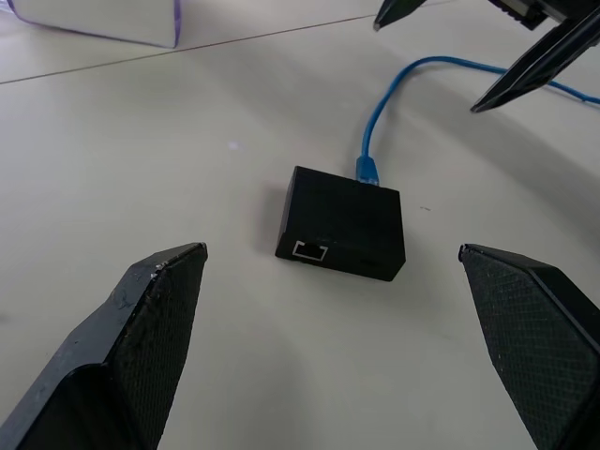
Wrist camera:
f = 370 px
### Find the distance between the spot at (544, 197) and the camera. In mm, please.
253 mm

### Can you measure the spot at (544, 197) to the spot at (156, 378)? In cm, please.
27.5 cm

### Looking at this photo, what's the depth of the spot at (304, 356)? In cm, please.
14.2 cm

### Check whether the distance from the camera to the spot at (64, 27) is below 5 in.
no

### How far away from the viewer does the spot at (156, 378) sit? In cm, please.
6.9 cm

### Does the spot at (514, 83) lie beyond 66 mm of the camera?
yes

